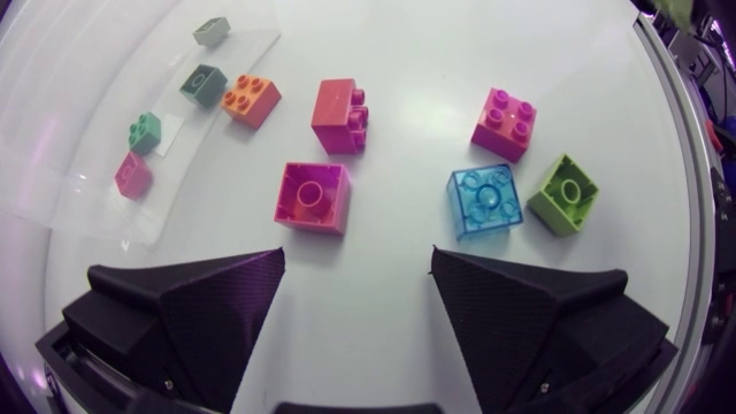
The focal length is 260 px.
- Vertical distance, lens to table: 5 inches
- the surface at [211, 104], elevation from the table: 0 inches
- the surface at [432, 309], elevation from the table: 0 inches
